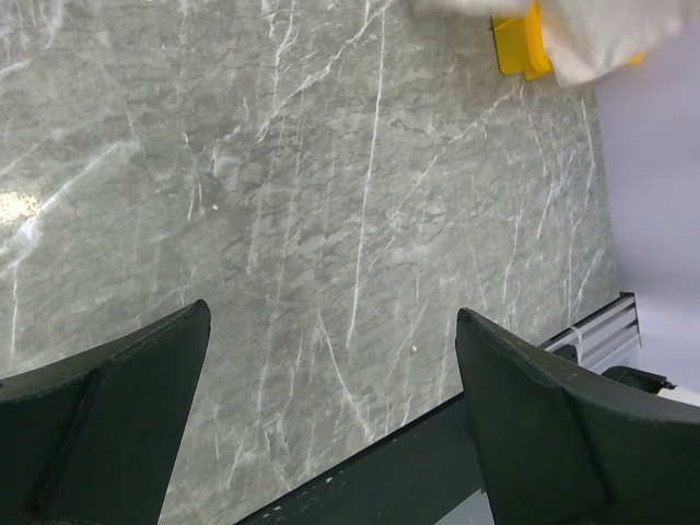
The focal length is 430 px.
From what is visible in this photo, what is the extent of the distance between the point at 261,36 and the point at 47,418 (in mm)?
355

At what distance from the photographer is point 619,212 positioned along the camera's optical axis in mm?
665

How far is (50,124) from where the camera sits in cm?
27.8

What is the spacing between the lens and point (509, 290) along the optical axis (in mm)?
527

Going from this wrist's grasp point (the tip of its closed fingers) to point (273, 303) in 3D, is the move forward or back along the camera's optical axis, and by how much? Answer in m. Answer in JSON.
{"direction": "forward", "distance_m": 0.214}

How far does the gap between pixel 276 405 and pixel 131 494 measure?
0.276 metres

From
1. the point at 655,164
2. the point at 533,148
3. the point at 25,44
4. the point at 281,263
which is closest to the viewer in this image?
the point at 25,44

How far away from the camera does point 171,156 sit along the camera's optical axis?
31.8 cm

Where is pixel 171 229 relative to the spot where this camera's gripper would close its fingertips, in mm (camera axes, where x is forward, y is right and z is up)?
(169, -126, 45)

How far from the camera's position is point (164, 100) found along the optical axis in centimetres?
31.4

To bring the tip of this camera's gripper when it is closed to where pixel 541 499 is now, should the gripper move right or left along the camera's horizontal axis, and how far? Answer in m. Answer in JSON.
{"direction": "right", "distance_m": 0.044}

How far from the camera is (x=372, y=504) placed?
0.420 metres

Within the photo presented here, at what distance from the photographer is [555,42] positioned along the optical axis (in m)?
0.455

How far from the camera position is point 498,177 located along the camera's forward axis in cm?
51.2

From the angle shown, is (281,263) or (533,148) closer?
(281,263)

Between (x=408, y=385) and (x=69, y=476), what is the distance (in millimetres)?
394

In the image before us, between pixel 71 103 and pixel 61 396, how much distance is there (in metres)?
0.282

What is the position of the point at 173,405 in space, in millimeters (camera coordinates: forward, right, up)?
(121, -50, -40)

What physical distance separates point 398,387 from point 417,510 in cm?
13.7

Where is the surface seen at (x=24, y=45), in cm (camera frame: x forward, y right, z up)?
(27.0, -20.6, 14.0)

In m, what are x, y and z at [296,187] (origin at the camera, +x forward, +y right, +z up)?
(0.373, -0.045, 0.068)

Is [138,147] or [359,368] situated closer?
[138,147]

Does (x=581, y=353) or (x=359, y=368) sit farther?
(x=581, y=353)

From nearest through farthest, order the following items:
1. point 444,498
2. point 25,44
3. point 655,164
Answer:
point 25,44
point 444,498
point 655,164

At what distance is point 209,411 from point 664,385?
0.430 metres

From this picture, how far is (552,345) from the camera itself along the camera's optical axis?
57.9 cm

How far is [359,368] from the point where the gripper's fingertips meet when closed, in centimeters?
27.5
